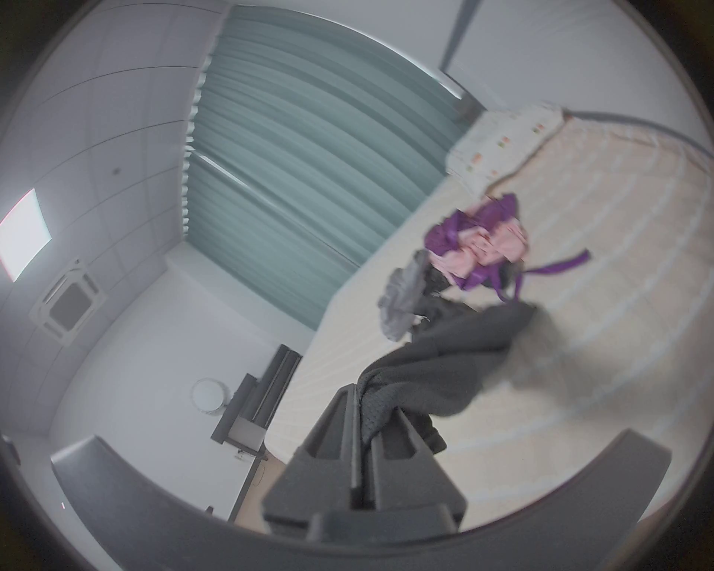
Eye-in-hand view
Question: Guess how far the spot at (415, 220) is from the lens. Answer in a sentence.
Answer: The spot at (415, 220) lies at roughly 111.2 cm from the camera.

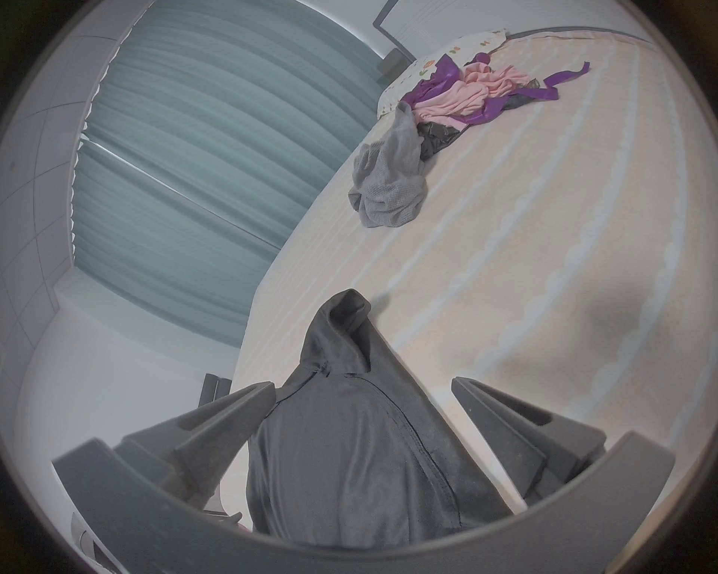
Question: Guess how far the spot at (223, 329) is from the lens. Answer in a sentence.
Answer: The spot at (223, 329) lies at roughly 205.0 cm from the camera.

